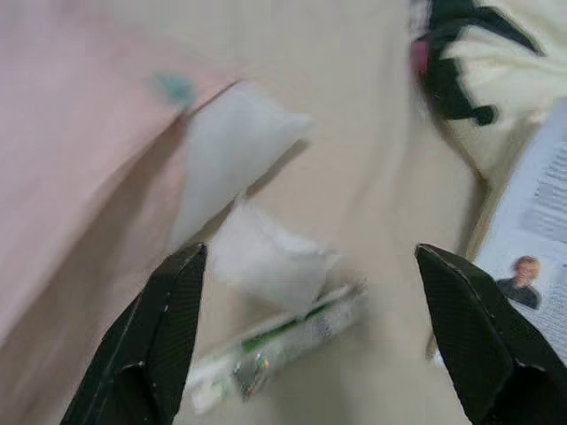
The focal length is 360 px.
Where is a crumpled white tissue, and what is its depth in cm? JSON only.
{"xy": [271, 258], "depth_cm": 28.9}
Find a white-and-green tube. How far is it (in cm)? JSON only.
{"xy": [284, 346], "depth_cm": 25.9}
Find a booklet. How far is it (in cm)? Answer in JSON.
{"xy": [532, 265], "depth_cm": 25.0}
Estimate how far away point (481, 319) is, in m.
0.076
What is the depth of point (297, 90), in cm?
38.4
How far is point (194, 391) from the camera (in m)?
0.245
